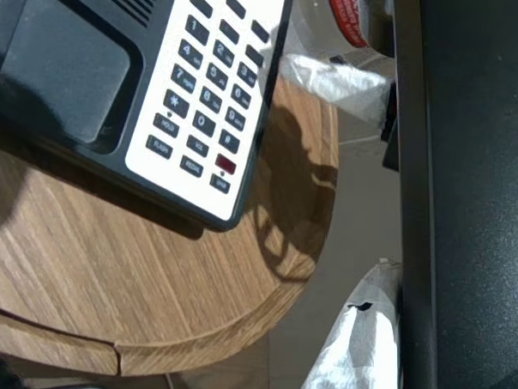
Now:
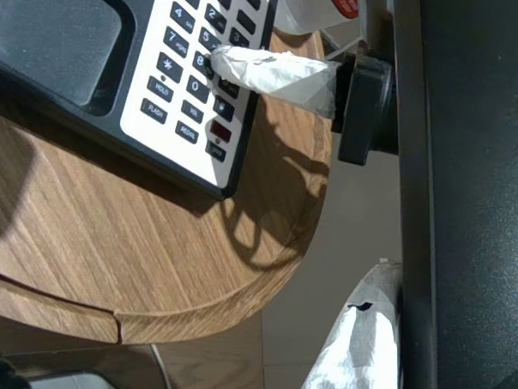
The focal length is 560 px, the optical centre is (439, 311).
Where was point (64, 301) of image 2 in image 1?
[65, 335]
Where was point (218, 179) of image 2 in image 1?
[221, 211]
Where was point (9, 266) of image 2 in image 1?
[11, 301]
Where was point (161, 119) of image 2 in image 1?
[166, 155]
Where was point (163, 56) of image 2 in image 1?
[170, 92]
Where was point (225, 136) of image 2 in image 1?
[229, 169]
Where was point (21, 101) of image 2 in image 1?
[27, 141]
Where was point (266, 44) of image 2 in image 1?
[273, 76]
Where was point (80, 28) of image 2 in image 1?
[88, 68]
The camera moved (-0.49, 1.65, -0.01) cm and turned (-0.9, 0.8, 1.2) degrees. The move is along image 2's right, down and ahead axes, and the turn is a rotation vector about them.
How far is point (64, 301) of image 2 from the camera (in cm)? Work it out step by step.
In image 1: (65, 335)
Lens distortion: small
With the camera's turn undone = (65, 335) rotated by (0.9, -0.8, -1.2) degrees = (54, 334)
Shift in y = 334 - 301 = 33 px
Pixels from centre = 334 - 311 = 23 px
Depth = (focal length * move down - pixels from centre * move ahead) / shift = (560 * 1.65 - 23 * (-0.01)) / 33 = (924 - (-0.23)) / 33 = 924.23 / 33 = 28.0 cm
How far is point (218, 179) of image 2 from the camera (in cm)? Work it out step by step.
In image 1: (221, 211)
Lens distortion: small
With the camera's turn undone = (221, 211) rotated by (0.9, -0.8, -1.2) degrees = (209, 206)
Shift in y = 206 - 179 = 27 px
Pixels from centre = 206 - 311 = -105 px
Depth = (focal length * move down - pixels from centre * move ahead) / shift = (560 * 1.65 - (-105) * (-0.01)) / 27 = (924 - 1.05) / 27 = 922.95 / 27 = 34.2 cm
